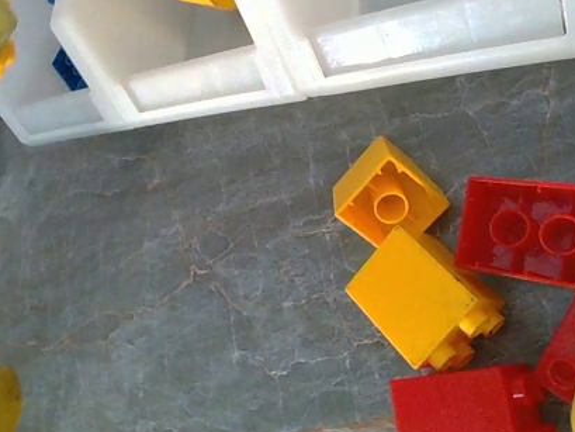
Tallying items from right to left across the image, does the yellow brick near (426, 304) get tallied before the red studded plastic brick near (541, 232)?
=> No.
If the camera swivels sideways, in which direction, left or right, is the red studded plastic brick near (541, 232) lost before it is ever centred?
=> Left.
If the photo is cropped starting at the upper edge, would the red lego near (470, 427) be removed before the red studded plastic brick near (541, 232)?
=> No.
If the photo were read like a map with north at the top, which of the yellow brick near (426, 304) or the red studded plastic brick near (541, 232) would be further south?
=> The yellow brick.
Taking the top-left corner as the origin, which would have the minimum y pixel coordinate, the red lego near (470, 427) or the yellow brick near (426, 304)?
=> The yellow brick.
